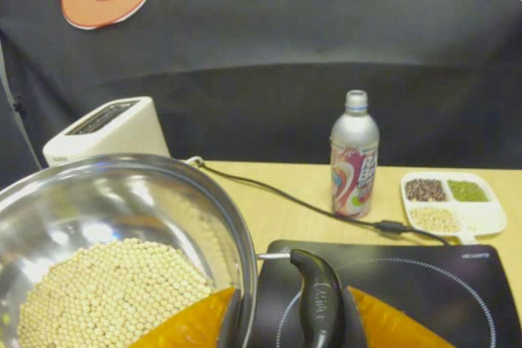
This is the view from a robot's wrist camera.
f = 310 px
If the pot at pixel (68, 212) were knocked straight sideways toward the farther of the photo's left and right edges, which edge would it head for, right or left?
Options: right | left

right

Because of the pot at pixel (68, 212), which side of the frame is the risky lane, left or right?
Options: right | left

left

